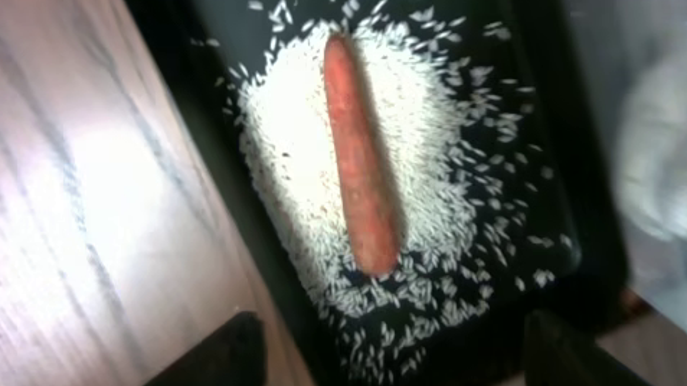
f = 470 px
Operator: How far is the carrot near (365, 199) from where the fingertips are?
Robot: 0.149 meters
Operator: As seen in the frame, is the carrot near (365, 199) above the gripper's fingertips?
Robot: yes
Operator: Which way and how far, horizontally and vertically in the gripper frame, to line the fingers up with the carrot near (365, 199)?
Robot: 0.012 meters left / 0.049 meters down
